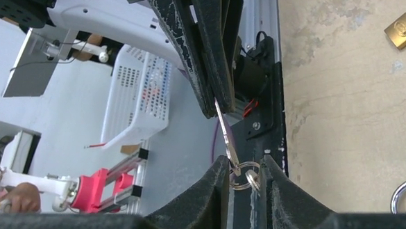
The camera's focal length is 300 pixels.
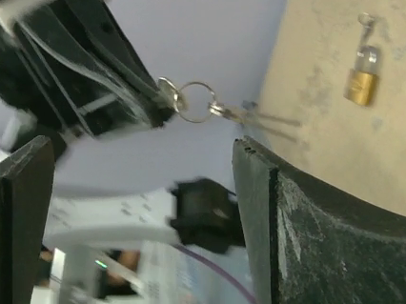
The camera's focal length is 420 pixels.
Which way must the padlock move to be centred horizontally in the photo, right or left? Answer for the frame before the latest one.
Left

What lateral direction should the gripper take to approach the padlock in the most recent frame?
Right

